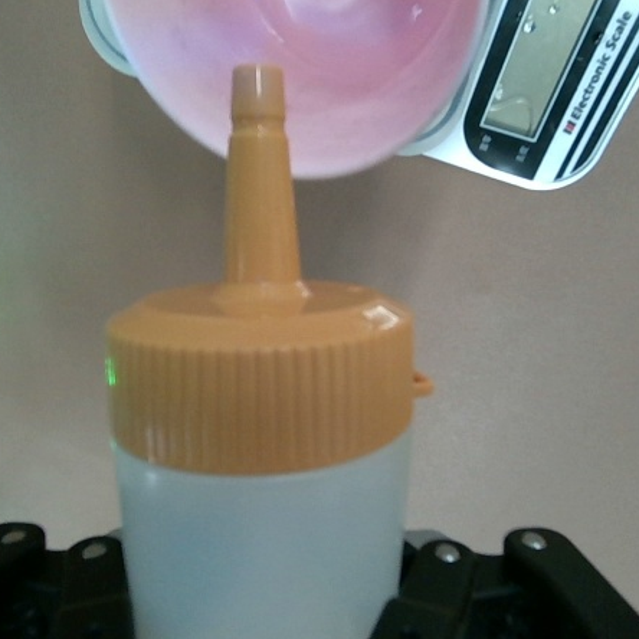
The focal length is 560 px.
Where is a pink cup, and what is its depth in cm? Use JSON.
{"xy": [370, 30], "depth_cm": 17.7}
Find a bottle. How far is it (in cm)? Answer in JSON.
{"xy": [264, 386], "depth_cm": 7.5}
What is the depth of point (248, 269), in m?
0.093
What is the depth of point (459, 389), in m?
0.311
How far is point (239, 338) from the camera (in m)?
0.077
